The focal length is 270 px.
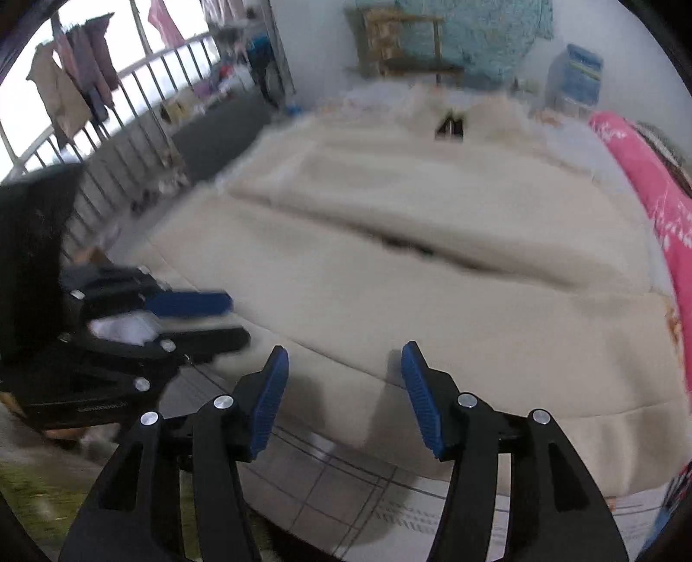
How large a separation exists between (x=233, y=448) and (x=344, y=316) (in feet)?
0.371

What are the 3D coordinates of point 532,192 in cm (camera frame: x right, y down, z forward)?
(16.8, -8.3, 18.2)

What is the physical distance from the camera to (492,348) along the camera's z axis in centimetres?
13.7

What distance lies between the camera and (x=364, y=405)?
0.422 ft

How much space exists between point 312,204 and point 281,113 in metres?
1.904

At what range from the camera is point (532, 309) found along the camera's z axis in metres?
0.144

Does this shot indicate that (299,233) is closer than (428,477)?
No

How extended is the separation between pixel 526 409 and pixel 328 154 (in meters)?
0.287

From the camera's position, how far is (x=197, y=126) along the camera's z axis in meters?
1.066

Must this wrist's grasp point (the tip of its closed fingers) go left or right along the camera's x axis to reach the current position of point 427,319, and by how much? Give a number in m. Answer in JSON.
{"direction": "right", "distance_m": 0.050}

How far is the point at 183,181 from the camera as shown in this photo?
4.492 ft

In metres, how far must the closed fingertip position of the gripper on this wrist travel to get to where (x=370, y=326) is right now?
0.035

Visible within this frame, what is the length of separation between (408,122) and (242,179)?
22.8 centimetres

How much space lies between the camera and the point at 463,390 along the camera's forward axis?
127 mm

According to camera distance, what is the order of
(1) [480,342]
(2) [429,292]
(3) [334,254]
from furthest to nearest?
(3) [334,254], (2) [429,292], (1) [480,342]

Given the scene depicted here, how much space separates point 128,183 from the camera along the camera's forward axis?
1.657 meters

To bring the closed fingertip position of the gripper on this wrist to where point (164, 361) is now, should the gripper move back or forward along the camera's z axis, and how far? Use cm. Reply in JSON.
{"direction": "back", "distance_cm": 2.4}

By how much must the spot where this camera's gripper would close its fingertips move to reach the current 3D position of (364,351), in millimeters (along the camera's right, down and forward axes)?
(11, 1, 20)

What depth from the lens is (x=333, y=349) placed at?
15.2cm

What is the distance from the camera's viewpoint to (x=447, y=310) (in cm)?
15.7

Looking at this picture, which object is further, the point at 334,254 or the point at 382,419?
the point at 334,254

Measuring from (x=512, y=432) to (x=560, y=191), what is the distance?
0.241 meters

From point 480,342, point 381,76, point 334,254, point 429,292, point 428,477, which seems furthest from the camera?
point 381,76

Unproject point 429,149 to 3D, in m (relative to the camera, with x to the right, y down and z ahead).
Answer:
(0.090, -0.143, 0.244)

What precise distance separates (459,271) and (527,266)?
0.051 metres

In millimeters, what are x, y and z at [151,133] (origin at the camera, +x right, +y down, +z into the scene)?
(-1721, -1358, 1618)

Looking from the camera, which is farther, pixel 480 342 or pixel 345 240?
pixel 345 240
